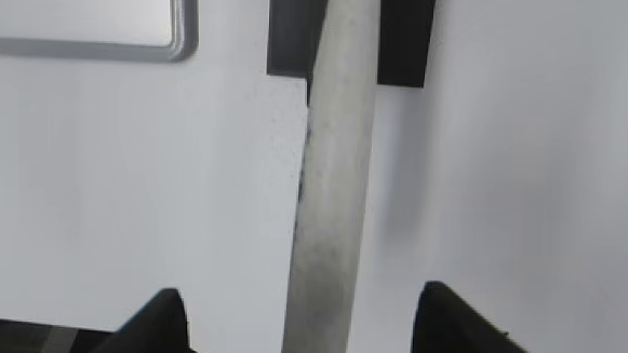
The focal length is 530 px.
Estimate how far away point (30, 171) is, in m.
0.296
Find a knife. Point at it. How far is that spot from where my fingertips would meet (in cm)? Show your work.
Where the fingertips would meet: pixel (301, 329), depth ~ 12.1 cm
Knife: pixel (326, 228), depth ~ 14.0 cm
Ahead = object depth - fingertip depth = 14.0 - 12.1 = 1.9 cm
Right of the fingertips ~ 0.7 cm
Down from the fingertips ~ -2.3 cm
Total distance = sqrt(ahead**2 + right**2 + down**2) = sqrt(1.9**2 + 0.7**2 + (-2.3)**2) = 3.1 cm
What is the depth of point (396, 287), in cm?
30.2
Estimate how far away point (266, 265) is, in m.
0.303
